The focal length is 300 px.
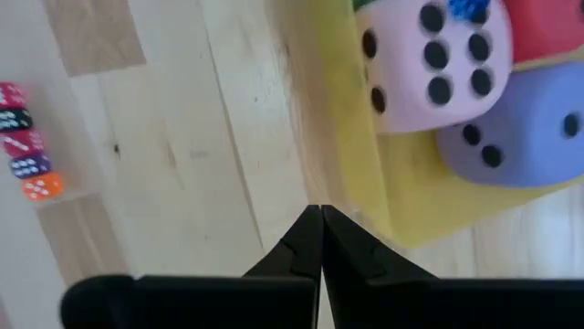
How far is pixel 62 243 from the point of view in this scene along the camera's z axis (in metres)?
0.194

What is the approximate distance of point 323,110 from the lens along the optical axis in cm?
23.3

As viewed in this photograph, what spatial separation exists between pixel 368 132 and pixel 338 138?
0.050 m

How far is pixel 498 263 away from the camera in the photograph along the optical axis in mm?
302

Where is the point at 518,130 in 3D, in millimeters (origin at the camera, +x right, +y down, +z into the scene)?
(145, -24, 191)

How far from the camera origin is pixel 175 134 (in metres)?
0.206

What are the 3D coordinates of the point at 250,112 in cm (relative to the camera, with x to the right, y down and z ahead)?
(-3.2, -3.9, 21.8)

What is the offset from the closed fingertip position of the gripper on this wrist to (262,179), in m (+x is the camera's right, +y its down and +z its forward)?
(-0.035, -0.009, 0.117)

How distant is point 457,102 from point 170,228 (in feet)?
0.664

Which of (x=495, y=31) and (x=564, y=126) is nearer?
(x=495, y=31)

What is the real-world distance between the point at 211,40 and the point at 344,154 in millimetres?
127

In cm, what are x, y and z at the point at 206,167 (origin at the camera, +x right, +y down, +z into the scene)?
(-6.3, 0.1, 21.4)

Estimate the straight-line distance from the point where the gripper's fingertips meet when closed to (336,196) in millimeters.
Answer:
137

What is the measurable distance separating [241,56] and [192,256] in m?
0.149

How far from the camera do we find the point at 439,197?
272mm

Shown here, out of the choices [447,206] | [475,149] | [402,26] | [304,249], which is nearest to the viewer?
[304,249]

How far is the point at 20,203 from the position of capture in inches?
7.30

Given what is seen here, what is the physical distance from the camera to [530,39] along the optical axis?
0.182m

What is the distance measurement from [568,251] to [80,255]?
46.7cm

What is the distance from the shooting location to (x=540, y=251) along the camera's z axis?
0.317m

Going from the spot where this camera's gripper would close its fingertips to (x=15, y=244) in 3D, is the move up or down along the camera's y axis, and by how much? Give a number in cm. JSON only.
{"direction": "down", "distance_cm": 3.0}

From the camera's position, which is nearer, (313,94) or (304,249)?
(304,249)

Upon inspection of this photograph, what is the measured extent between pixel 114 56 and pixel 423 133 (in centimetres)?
24.3

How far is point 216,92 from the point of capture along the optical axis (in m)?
0.210

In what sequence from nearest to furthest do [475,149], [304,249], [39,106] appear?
1. [304,249]
2. [39,106]
3. [475,149]

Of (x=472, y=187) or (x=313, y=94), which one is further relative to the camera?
(x=472, y=187)

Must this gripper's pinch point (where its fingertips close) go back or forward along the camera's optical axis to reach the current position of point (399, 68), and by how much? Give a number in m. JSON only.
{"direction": "forward", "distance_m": 0.050}
